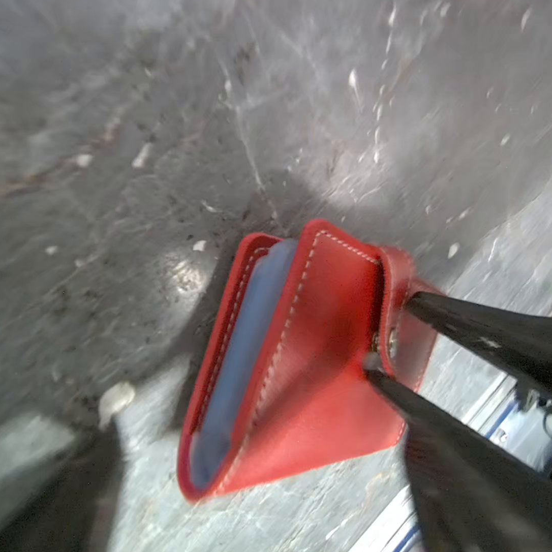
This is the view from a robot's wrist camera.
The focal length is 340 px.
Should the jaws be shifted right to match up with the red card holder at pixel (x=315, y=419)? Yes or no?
Yes
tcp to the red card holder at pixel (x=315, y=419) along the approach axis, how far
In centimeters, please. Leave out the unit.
1.1
